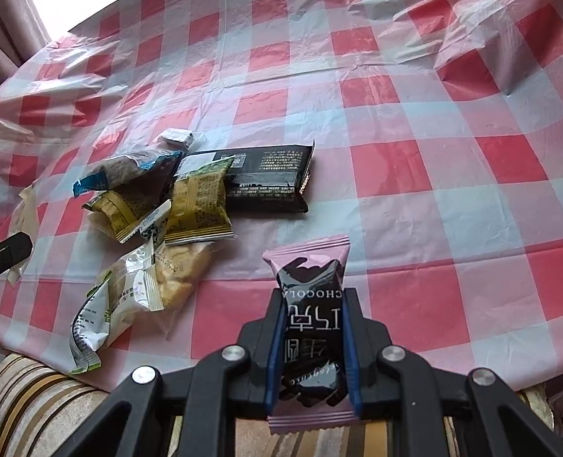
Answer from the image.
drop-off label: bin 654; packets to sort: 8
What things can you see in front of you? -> Wrapped snacks, a checkered tablecloth, striped fabric, black gripper fingers
Pixel (215, 369) and the pink bar seen at (311, 302): distance, in mm? Reply in plain English. -> Straight-line distance, pixel (215, 369) to the pink bar seen at (311, 302): 48 mm.
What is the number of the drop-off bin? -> The drop-off bin is number 654.
Find the distance between pixel (442, 334) and the camera. Use mm. Use a full sentence. -> In this image, the depth of pixel (442, 334) is roughly 143 mm.
Of the two, pixel (124, 24) and pixel (293, 252), which is closest to the camera? Use a full sentence. -> Between pixel (124, 24) and pixel (293, 252), the one that comes first in depth is pixel (293, 252).
Please tell me the depth of the pink bar seen at (311, 302) as seen from the camera. Use mm. Use a full sentence. -> The estimated depth of the pink bar seen at (311, 302) from the camera is 111 mm.
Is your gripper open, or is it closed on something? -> Closed on a wrapped bar
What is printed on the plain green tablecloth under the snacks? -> The tablecloth isn't plain green; it has a red, white and pale blue checkered pattern.
